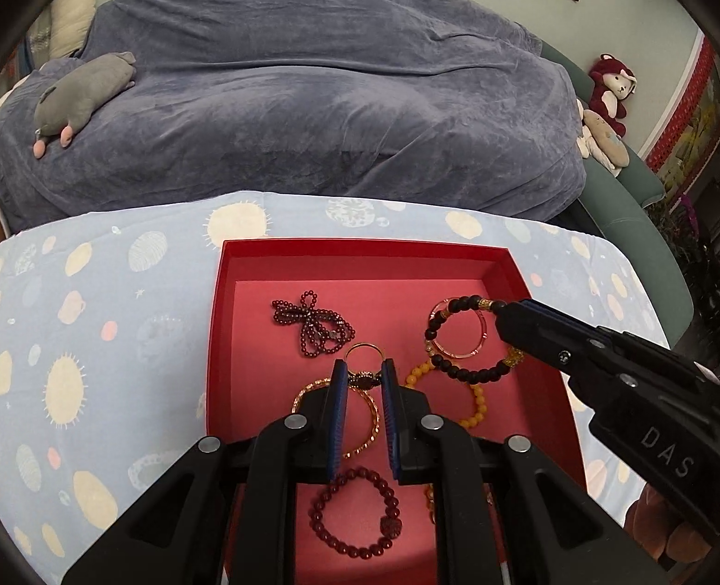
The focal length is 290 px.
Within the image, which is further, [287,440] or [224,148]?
[224,148]

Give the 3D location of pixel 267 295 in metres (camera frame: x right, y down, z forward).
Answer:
(-0.073, 0.002, 0.217)

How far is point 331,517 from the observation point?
0.140m

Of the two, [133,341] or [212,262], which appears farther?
[212,262]

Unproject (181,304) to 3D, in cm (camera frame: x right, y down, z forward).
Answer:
(-14.4, 1.0, 19.8)

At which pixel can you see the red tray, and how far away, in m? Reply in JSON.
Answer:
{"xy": [215, 344], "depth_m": 0.149}

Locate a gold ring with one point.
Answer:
[363,354]

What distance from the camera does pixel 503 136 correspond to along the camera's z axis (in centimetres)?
71.1

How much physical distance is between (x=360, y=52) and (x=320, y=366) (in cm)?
102.0

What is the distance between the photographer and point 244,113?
519mm

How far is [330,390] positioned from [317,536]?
0.125 meters

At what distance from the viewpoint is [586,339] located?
8.0 centimetres

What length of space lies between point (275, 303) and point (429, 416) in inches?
6.07

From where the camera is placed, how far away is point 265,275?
0.219 meters

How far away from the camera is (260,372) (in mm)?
185

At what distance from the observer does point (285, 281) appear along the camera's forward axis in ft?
0.746

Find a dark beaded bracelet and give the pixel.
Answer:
(456,344)

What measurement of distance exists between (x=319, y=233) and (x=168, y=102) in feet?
2.229

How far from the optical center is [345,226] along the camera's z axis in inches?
10.96

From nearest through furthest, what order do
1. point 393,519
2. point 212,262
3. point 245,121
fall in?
point 393,519 → point 212,262 → point 245,121
